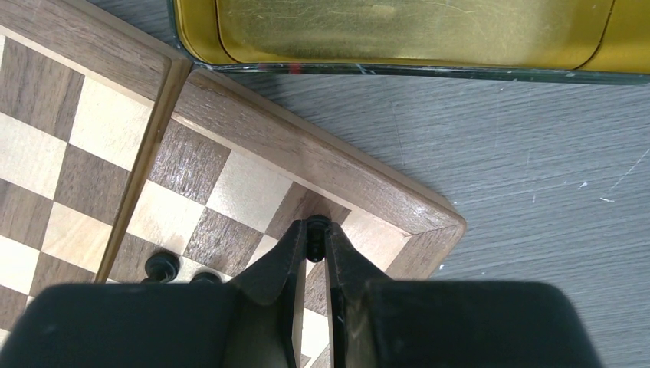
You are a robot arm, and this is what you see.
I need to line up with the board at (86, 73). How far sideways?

88 mm to the left to line up with the board at (86, 73).

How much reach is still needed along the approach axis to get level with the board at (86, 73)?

Something like 34 mm.

